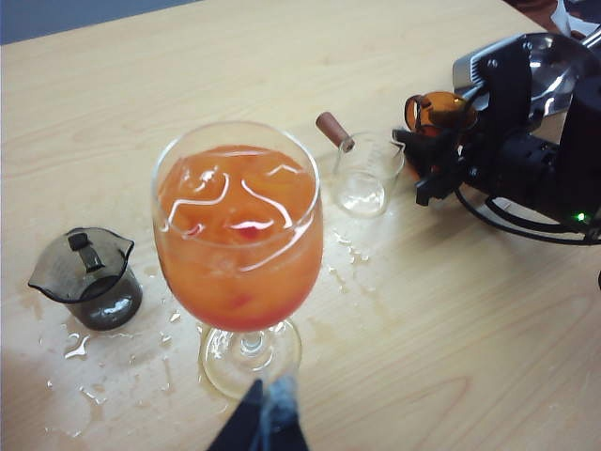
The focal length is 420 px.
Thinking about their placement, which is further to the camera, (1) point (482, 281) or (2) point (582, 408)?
(1) point (482, 281)

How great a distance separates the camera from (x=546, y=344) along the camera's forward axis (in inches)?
13.82

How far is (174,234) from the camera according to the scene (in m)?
0.165

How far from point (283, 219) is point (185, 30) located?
1.575 ft

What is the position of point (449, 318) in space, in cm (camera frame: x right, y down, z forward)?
(11.8, 7.6, 35.7)

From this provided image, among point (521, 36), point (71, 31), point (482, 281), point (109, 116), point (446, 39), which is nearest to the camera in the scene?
point (521, 36)

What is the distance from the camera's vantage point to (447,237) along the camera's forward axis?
15.91 inches

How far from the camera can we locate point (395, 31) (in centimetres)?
59.8

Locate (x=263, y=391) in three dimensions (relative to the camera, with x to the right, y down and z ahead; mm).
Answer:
(-33, 120, 311)

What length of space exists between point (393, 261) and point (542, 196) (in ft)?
0.424

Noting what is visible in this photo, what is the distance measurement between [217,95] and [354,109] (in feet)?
0.522

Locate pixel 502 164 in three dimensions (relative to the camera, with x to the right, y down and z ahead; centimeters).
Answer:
(16.3, -5.2, 35.8)

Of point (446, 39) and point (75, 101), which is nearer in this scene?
point (75, 101)

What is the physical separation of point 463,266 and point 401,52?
0.325 metres

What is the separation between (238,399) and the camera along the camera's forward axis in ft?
1.008

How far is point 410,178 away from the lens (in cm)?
44.3

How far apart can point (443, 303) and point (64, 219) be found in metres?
0.340

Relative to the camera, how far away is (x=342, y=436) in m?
0.299

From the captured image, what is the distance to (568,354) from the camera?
1.139 ft

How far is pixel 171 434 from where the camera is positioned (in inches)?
11.48

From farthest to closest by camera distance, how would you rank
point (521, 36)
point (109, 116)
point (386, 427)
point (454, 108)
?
point (109, 116) > point (454, 108) > point (521, 36) > point (386, 427)

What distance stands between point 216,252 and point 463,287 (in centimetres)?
27.8

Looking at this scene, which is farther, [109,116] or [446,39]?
[446,39]
